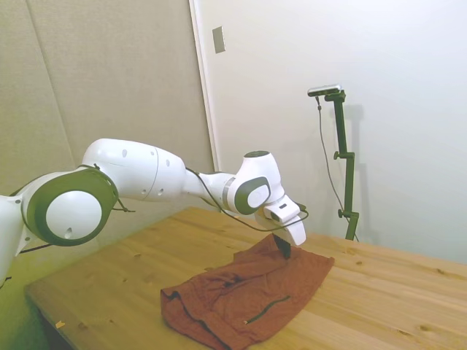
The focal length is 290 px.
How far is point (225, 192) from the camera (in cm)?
70.0
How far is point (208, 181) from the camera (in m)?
0.749
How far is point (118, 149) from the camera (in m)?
0.487
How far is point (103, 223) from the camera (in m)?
0.425
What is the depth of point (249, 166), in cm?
70.7
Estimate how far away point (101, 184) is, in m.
0.433
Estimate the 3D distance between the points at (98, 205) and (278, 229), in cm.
50.7
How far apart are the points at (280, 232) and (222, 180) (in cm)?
22.5
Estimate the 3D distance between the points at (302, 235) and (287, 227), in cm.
5.0
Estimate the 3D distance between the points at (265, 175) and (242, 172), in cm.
6.0
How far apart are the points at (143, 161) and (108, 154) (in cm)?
5.8
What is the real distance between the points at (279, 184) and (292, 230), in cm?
12.2
